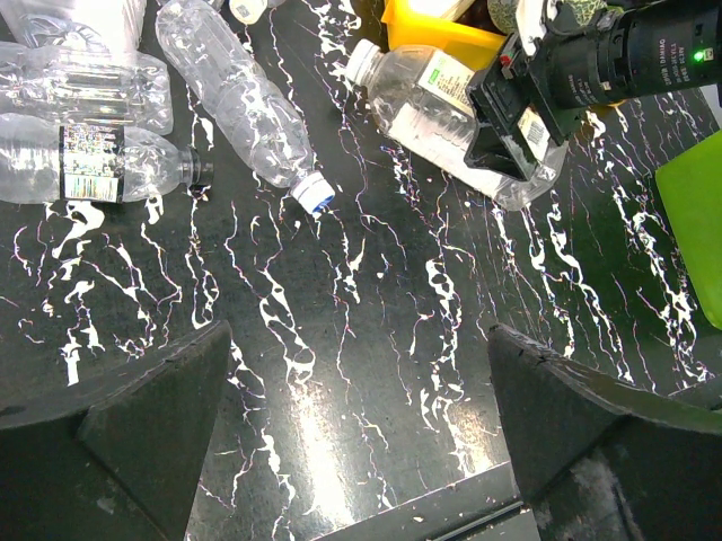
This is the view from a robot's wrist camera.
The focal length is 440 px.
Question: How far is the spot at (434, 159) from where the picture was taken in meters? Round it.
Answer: Approx. 0.46 meters

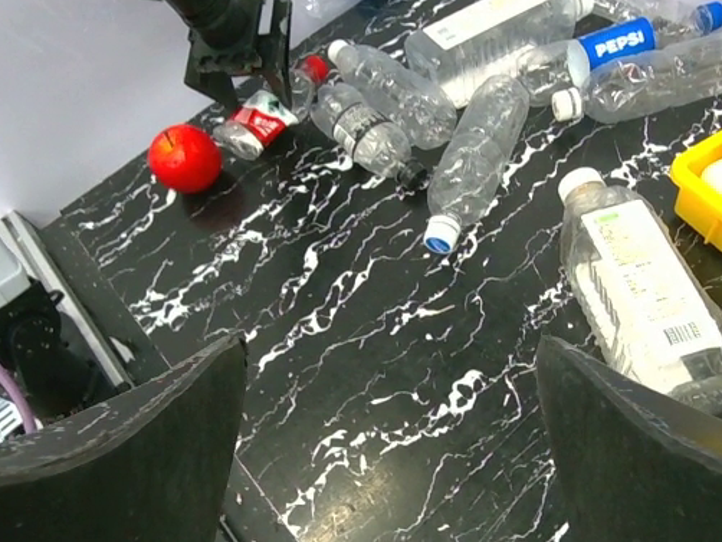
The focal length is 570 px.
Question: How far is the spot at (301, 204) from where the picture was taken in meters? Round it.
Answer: Approx. 0.64 meters

